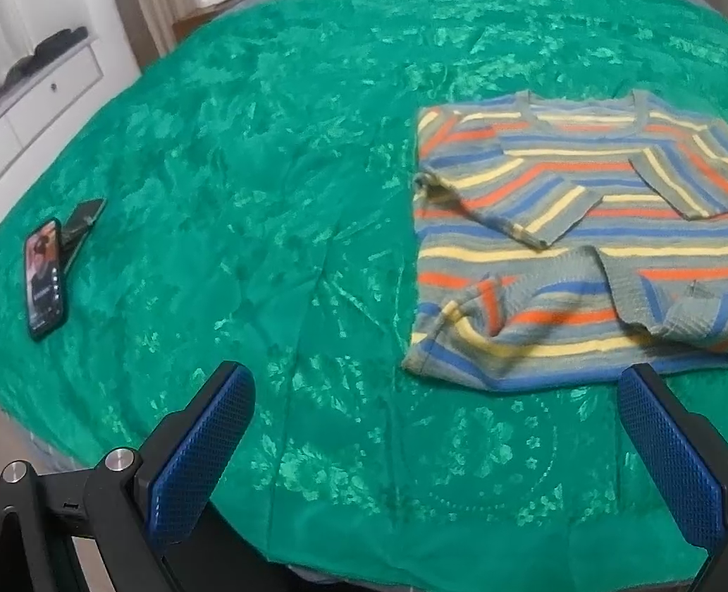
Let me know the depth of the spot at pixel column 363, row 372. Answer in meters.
0.303
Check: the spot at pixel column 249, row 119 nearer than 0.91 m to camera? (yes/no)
Yes
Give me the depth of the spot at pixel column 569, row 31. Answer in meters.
0.596
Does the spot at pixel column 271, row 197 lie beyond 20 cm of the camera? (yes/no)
Yes
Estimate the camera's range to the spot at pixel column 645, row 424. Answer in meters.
0.085
